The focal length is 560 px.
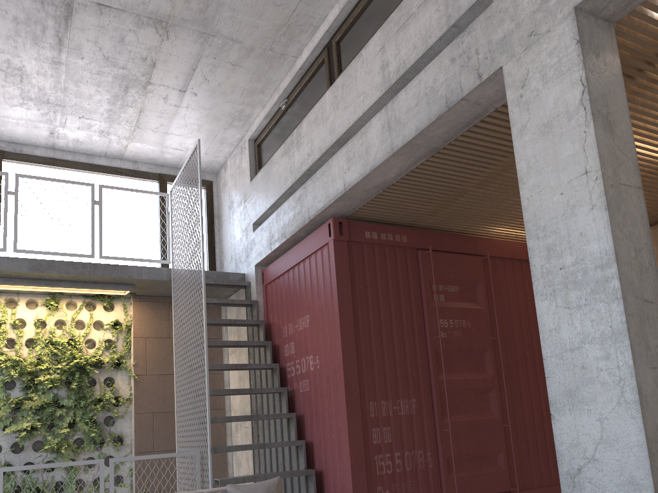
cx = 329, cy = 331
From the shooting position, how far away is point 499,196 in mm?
5562

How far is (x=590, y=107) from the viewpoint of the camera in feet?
9.58

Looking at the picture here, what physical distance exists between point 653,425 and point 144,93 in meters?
6.25

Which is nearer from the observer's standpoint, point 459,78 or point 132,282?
point 459,78

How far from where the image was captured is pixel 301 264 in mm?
6242

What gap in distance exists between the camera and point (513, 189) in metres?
5.40

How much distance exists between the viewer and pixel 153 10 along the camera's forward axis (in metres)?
5.31

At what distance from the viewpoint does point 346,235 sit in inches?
222

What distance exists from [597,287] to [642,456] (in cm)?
85

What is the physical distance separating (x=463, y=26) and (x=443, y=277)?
271cm

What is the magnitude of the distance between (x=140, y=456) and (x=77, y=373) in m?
2.32

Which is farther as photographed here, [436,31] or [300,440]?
[300,440]

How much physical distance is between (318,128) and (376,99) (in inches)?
42.7

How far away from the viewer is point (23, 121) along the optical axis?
22.8 feet

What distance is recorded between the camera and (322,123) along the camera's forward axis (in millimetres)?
5592

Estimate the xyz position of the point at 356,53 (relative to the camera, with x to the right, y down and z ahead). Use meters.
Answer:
(0.26, -2.58, 5.23)

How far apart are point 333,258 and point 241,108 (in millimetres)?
2757

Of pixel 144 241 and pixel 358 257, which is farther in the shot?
pixel 144 241

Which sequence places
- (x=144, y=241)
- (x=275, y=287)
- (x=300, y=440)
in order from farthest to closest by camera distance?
(x=144, y=241)
(x=275, y=287)
(x=300, y=440)

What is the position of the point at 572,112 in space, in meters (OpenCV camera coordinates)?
(1.30, -1.17, 3.02)

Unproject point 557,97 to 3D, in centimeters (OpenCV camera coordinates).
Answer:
(126, -129, 310)

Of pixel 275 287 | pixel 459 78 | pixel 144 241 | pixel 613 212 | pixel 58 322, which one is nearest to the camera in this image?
pixel 613 212

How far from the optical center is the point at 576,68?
300cm
